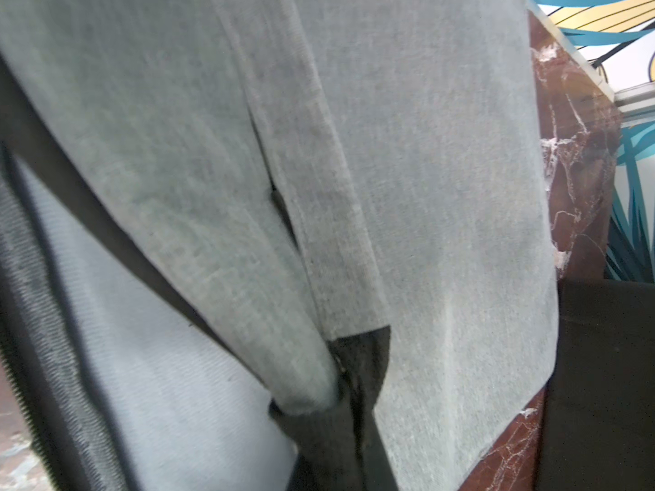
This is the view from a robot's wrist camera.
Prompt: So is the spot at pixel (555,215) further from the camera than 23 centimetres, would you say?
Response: Yes

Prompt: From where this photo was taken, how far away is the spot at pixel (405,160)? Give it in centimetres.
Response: Its depth is about 14.0 centimetres.

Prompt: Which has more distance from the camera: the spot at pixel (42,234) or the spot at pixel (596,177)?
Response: The spot at pixel (596,177) is more distant.

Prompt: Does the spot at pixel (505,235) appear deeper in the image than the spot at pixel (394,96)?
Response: Yes

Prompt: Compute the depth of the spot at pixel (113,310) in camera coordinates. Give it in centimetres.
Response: Estimated at 10.5 centimetres.

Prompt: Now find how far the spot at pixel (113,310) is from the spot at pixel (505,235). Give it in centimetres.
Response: Straight line: 21.3 centimetres.

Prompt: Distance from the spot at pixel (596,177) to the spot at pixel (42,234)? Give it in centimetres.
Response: Just about 49.2 centimetres.

